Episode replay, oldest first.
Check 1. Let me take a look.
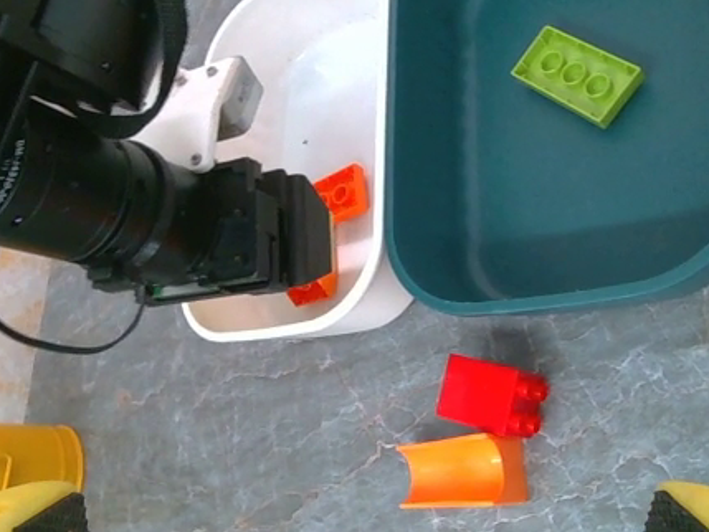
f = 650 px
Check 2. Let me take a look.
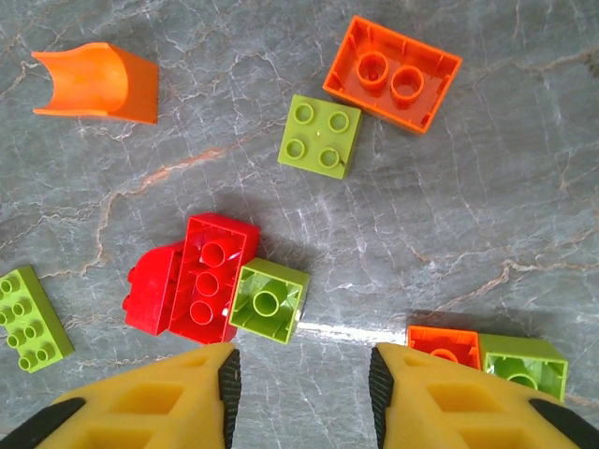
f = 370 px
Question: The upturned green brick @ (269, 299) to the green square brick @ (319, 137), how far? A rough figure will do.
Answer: about 84 millimeters

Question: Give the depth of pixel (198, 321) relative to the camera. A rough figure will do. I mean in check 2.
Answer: about 186 millimeters

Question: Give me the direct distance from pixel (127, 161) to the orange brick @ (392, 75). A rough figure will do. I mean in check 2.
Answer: about 151 millimeters

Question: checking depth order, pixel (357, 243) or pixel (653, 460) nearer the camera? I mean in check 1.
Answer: pixel (653, 460)

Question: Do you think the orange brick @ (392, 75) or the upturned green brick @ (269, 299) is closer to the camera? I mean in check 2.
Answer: the orange brick

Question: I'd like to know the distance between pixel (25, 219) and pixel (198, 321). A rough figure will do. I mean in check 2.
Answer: about 141 millimeters

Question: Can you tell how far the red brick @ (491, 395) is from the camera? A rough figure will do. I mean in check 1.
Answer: about 301 millimeters

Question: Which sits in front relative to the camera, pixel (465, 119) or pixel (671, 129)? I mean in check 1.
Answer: pixel (671, 129)

